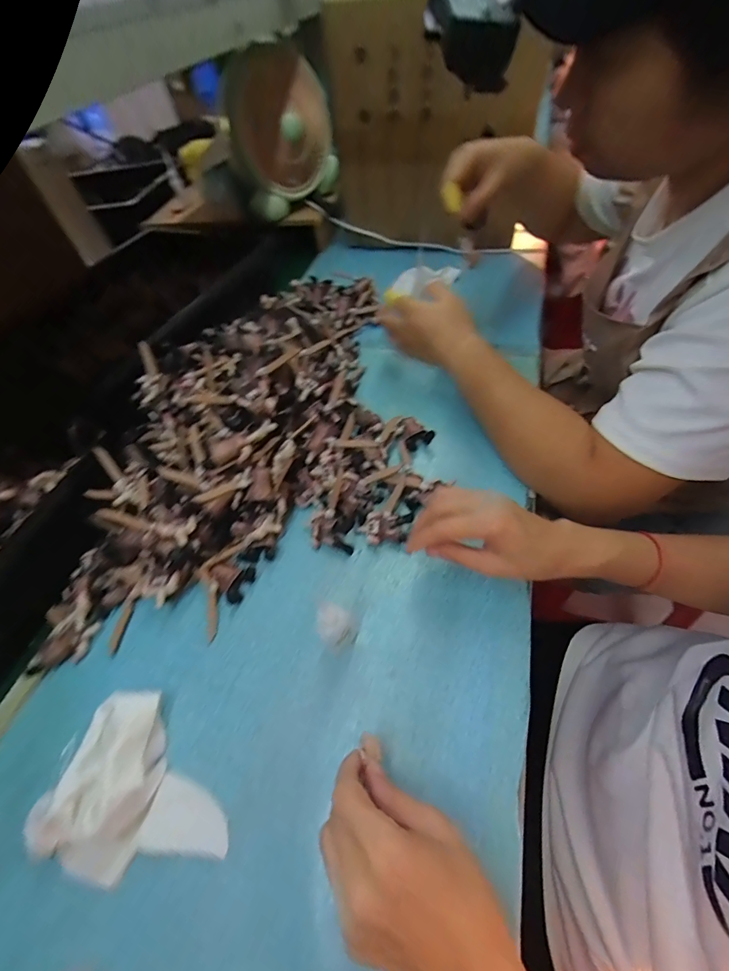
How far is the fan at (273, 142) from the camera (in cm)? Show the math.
Endpoints: (254, 44), (283, 219)
Physical size ≈ 32.2 cm
Size in pixels = √((283 - 254)² + (219 - 44)²) = 177 px
Focal length ≈ 400 px
Distance from the camera = focal length × physical size / size in pixels = 400 × 32.2 / 177 = 72.8 cm
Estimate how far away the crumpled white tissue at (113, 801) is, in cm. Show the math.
Endpoints: (24, 823), (227, 821)
Physical size ≈ 14.5 cm
Size in pixels = √((227 - 24)² + (823 - 821)²) = 203 px
Distance from the camera = focal length × physical size / size in pixels = 400 × 14.5 / 203 = 28.6 cm
